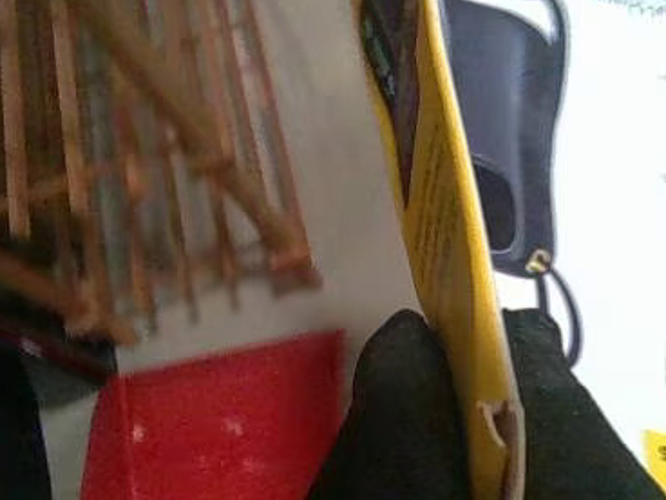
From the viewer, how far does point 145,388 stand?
74.2 centimetres

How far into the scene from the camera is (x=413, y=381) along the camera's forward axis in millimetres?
76

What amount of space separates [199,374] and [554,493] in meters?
0.697

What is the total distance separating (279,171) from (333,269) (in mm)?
131

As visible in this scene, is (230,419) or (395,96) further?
(230,419)

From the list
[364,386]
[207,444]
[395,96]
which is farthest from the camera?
[207,444]

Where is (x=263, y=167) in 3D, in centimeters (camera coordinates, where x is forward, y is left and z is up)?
(81.4, 7.5, 8.8)

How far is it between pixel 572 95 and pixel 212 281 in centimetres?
68.5

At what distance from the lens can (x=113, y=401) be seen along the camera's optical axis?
758mm

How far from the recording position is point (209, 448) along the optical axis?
70.7 centimetres

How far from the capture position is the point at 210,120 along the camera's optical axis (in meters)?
0.534

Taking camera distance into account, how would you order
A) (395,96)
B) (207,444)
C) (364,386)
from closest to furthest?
1. (364,386)
2. (395,96)
3. (207,444)

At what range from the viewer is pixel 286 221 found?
0.742 m

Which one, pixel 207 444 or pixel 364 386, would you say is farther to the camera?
pixel 207 444

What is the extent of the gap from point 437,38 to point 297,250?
2.197 ft

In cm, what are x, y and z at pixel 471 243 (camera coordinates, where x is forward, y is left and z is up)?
(7.4, -1.4, 0.1)

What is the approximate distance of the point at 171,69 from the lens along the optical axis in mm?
460

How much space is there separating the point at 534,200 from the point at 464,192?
50 millimetres

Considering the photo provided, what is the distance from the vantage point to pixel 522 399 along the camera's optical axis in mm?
67

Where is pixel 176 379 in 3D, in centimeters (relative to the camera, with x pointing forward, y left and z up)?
(73.7, 15.4, -12.9)

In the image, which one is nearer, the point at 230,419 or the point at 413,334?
the point at 413,334

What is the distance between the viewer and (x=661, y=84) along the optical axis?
0.131 meters

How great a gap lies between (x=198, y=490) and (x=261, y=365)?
13.1 centimetres
